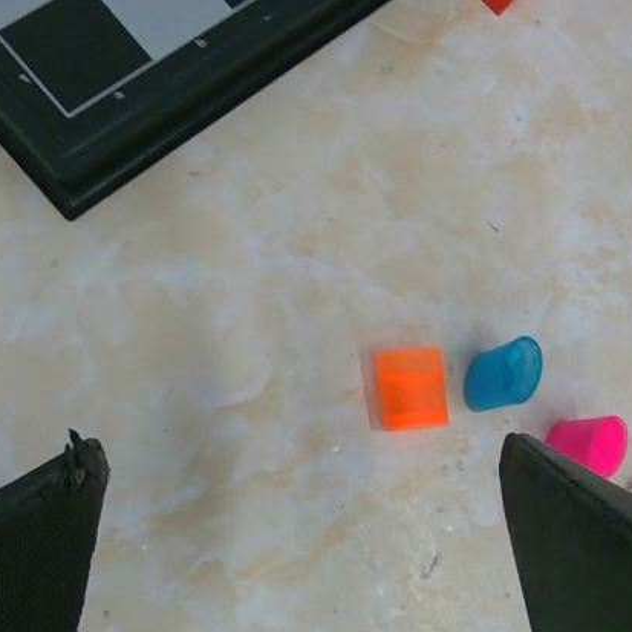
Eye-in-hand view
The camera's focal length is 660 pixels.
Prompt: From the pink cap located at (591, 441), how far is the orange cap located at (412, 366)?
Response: Looks like 7.4 centimetres.

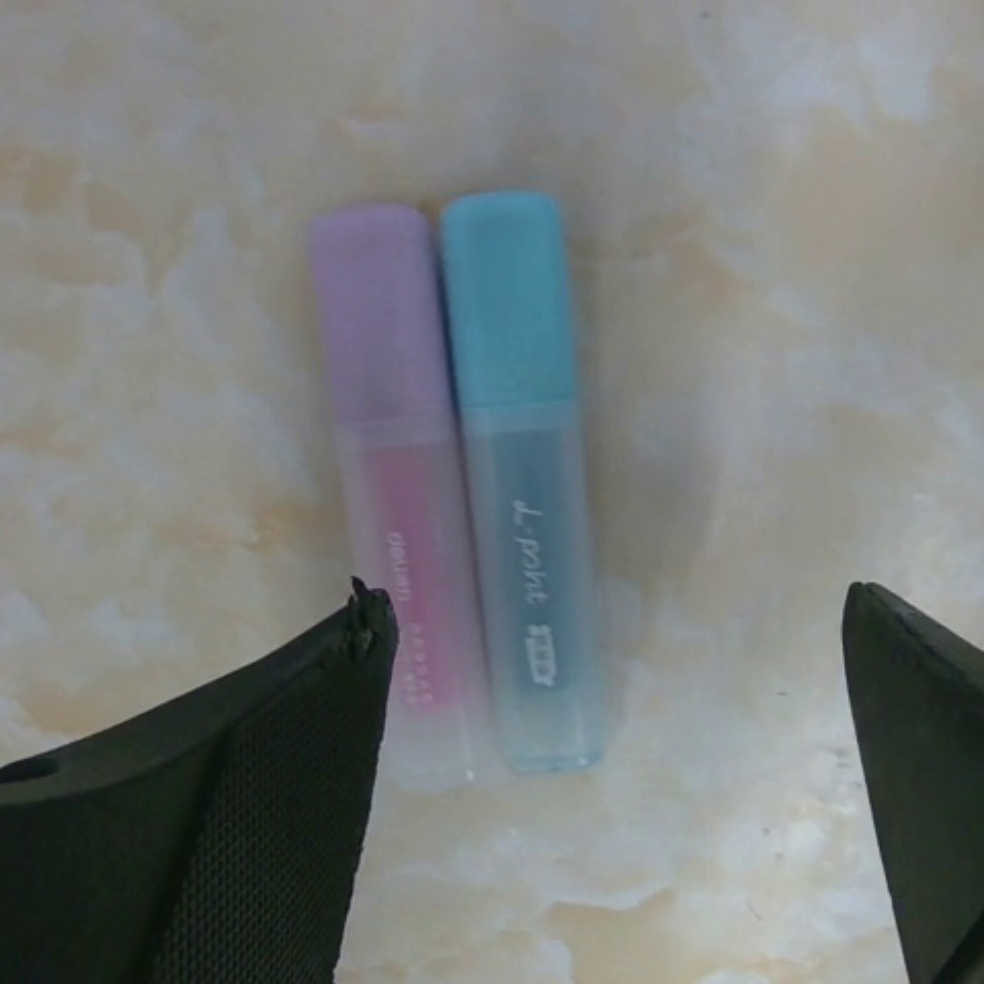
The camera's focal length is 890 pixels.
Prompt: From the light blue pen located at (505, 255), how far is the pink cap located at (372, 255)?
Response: Looks like 2.6 centimetres.

